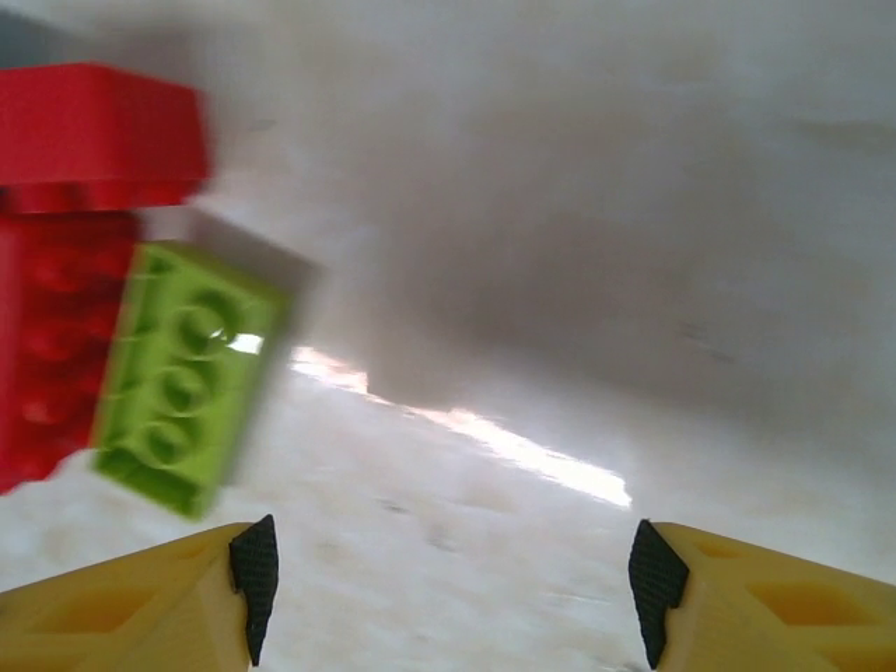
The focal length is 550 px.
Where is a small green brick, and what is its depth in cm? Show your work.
Position in the image: (198, 322)
Endpoints: (112, 353), (248, 403)
Size in pixels = sqrt((248 - 112)^2 + (403 - 353)^2) = 145 px
Actual size ≈ 3.3 cm
Depth = focal length * actual size / size in pixels = 550 * 3.3 / 145 = 12.5 cm
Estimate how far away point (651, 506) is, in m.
0.130
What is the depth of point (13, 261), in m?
0.105
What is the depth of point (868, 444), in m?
0.118
